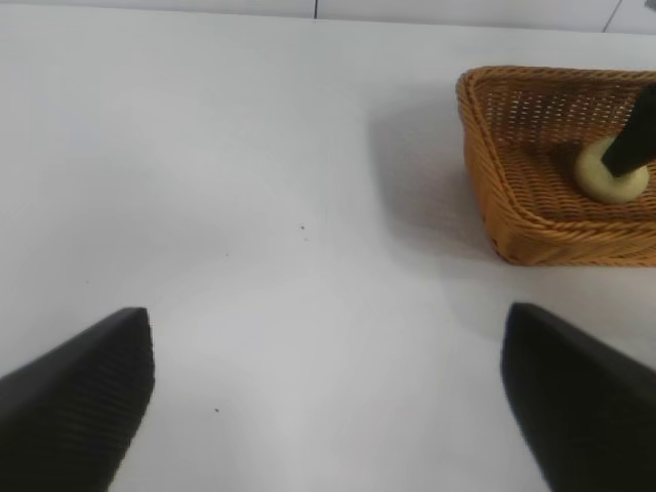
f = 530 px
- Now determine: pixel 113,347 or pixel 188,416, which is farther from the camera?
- Pixel 188,416.
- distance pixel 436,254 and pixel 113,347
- Approx. 37.6 cm.
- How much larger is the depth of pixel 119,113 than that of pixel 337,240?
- Approx. 7.1 cm.
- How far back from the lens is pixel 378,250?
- Approx. 45.4 cm.
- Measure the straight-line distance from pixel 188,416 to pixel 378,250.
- Approx. 19.9 cm.
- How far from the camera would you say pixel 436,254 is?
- Approx. 45.6 cm.
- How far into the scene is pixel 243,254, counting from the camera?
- Approx. 43.8 cm.
